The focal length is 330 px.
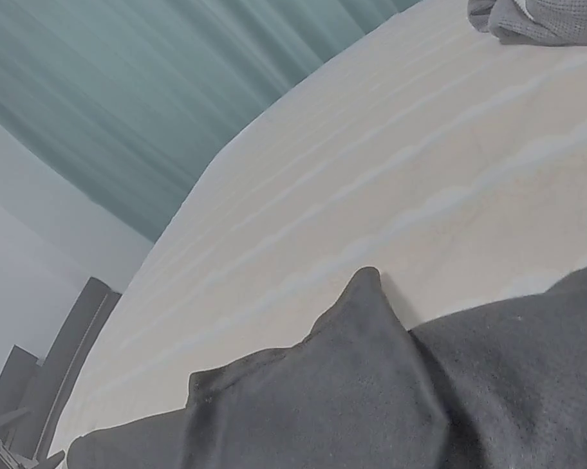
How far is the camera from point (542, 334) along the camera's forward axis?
0.074 meters

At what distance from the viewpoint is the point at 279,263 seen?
257 mm

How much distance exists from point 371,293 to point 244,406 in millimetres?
100

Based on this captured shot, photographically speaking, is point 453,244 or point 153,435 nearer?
point 453,244

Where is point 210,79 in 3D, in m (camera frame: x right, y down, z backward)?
(-0.427, -0.757, -1.649)

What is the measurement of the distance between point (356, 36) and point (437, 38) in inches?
41.86

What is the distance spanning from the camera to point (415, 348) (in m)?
0.122

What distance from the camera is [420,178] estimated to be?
0.630 feet

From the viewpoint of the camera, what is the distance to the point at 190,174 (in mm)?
2120

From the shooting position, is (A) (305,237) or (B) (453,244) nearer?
(B) (453,244)

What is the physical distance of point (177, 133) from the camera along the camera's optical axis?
1.930 meters

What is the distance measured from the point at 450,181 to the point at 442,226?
0.035m

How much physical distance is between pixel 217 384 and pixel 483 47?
0.371m

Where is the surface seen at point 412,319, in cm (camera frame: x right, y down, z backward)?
(4.9, 3.5, -12.9)

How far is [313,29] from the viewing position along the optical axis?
4.449ft

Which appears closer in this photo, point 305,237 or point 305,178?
point 305,237

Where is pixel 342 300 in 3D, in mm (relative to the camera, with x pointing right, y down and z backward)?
(25, 35, -175)

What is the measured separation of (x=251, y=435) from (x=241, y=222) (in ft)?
0.951

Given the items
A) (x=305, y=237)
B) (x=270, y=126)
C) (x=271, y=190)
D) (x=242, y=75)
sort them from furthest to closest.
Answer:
(x=242, y=75)
(x=270, y=126)
(x=271, y=190)
(x=305, y=237)

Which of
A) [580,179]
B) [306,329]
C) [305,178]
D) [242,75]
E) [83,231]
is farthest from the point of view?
[83,231]

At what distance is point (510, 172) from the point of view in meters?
0.140

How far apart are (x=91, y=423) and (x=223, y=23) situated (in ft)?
5.114

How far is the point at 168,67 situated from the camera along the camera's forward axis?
5.454 feet
